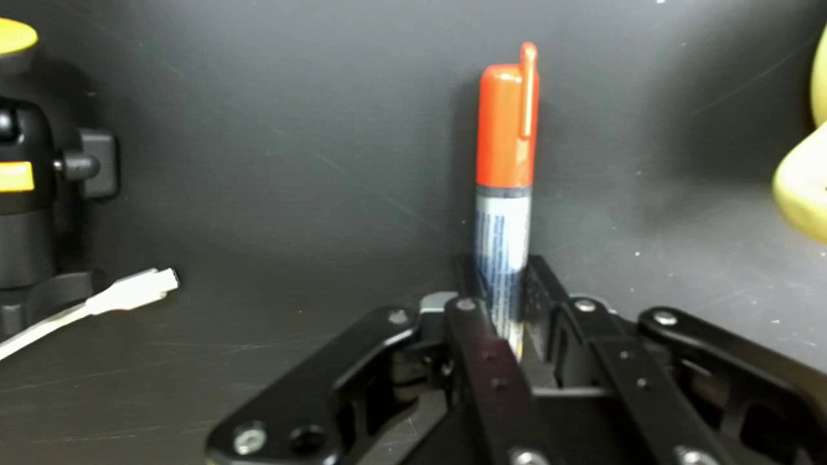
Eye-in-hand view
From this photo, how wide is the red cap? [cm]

1.7 centimetres

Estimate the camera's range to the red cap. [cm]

14.0 centimetres

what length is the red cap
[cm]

3.7 centimetres

